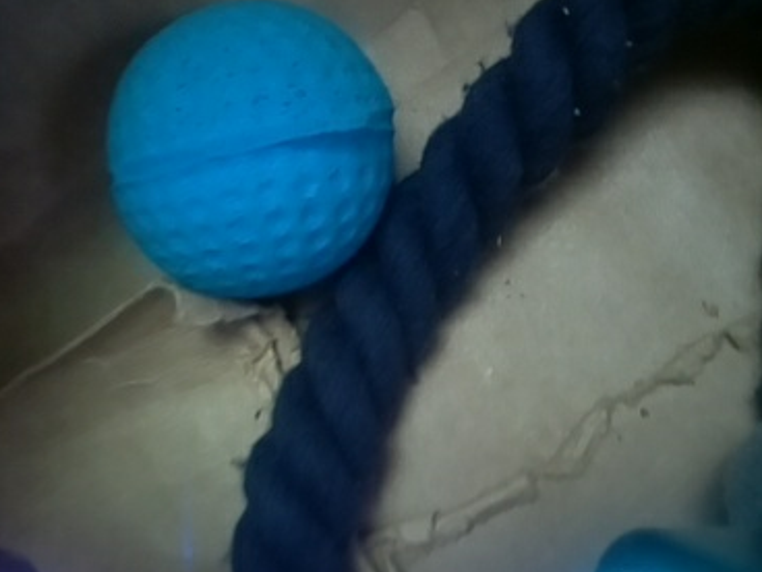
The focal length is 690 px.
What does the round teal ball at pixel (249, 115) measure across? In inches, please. 1.5 inches
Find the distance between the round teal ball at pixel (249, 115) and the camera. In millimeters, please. 81 millimeters
